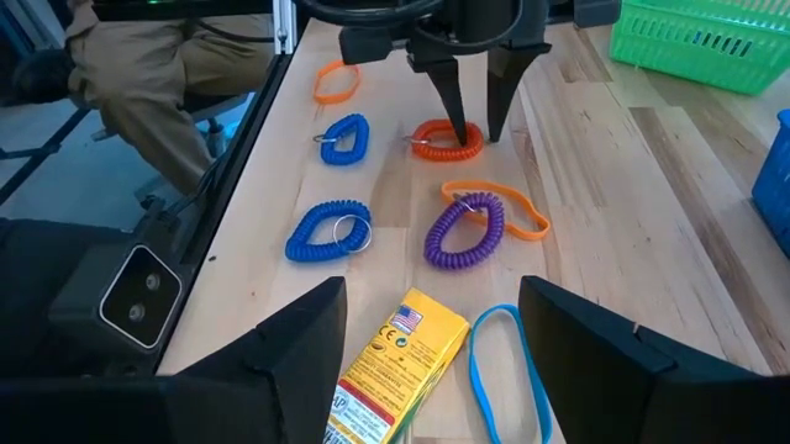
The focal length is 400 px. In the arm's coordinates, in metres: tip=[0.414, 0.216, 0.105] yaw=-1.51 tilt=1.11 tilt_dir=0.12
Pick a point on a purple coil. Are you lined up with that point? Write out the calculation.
Purple coil: at (465, 232)
Where the gripper would land if it went straight down: (452, 416)
Offset right in the picture ≈ 0.017 m
Offset up in the picture ≈ 0.111 m
Picture right, in the arm's axes = (cos(yaw), sin(yaw)) = (cos(-1.51), sin(-1.51)) = (0.061, -0.998)
Picture up, in the arm's axes = (-sin(yaw), cos(yaw)) = (0.998, 0.061)
Move = offset right · picture right + offset up · picture up = 0.017 · (0.061, -0.998) + 0.111 · (0.998, 0.061) = (0.112, -0.010) m
New position = tip + move = (0.414, 0.216) + (0.112, -0.010) = (0.526, 0.206) m
Length of the move = √(0.112² + (-0.010)²) = 0.112 m
Lined up (within 0.02 m)? 0.112 ≥ 0.02, so no
